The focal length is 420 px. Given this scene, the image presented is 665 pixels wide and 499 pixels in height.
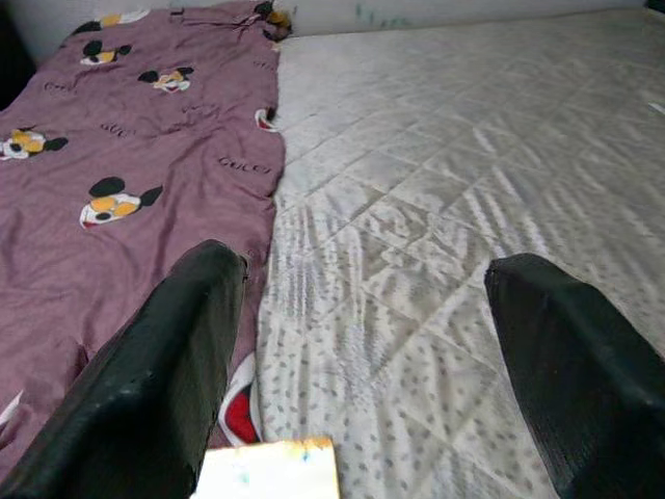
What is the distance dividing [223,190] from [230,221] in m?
0.088

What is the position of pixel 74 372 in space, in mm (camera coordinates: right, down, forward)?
(-249, 122, 407)

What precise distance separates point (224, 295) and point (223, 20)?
1307mm

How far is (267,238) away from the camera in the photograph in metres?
0.615

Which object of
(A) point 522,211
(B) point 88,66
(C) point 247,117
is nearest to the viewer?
(A) point 522,211

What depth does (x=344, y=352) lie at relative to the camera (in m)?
0.489

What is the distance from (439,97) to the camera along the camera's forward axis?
3.074 feet

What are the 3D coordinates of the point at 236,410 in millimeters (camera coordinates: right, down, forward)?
(-97, 165, 425)

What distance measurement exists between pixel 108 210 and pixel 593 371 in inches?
29.26

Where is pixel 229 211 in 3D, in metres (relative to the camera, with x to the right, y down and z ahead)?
(-0.159, -0.053, 0.653)

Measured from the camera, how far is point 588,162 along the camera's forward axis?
0.733 meters

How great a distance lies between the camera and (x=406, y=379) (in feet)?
1.507

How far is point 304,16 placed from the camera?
125.6cm

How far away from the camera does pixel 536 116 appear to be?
0.853 meters

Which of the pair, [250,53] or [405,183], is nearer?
[405,183]

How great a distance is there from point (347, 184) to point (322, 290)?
23.3cm

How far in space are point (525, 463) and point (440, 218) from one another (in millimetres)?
351

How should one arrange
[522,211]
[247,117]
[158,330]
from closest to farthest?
1. [158,330]
2. [522,211]
3. [247,117]

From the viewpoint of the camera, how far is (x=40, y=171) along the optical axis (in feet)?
2.554

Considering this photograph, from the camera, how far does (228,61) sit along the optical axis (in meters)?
1.076

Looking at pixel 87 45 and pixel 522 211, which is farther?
pixel 87 45

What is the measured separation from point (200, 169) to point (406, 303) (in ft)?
1.431
